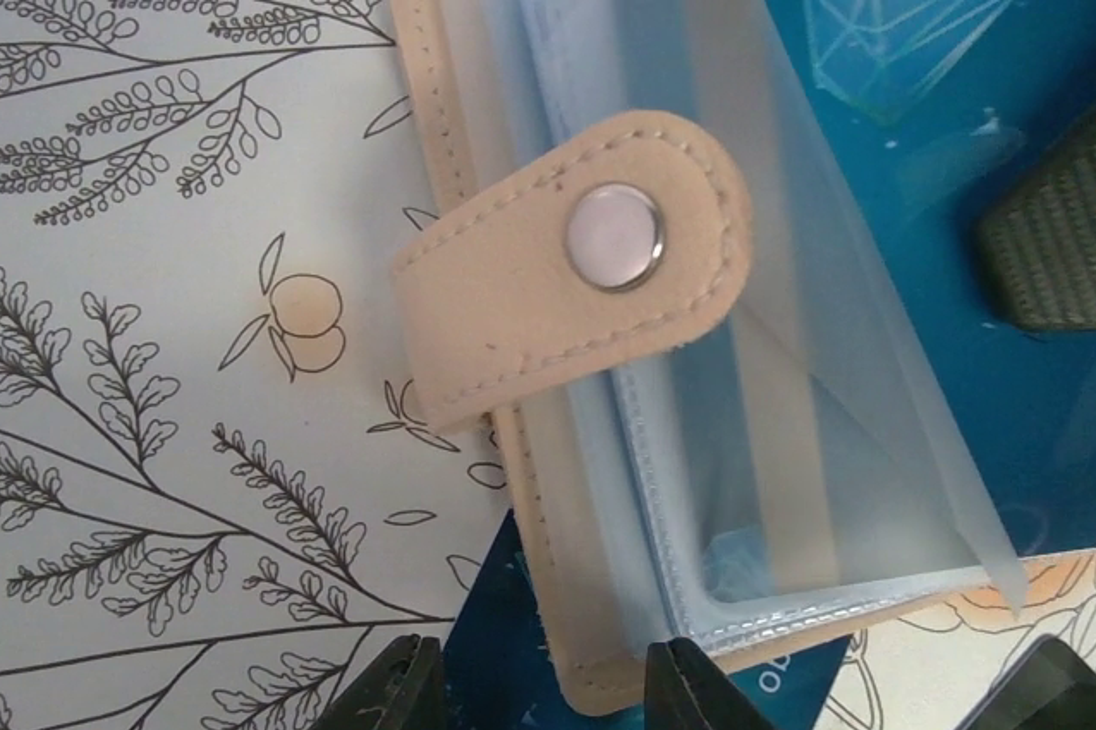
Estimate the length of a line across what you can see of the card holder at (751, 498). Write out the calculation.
Real size ≈ 6.1 cm
Opposite edges: (435, 425), (867, 228)
Size in the image = sqrt((867 - 435)^2 + (425 - 228)^2) = 475 px
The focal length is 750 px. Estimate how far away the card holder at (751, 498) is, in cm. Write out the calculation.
Depth = focal length * real size / size in the image = 750 * 6.1 / 475 = 9.6 cm
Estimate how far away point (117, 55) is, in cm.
9.9
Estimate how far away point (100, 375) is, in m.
0.096
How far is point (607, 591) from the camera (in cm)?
9.8
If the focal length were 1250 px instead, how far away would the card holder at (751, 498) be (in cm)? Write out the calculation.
Depth = focal length * real size / size in the image = 1250 * 6.1 / 475 = 16.1 cm
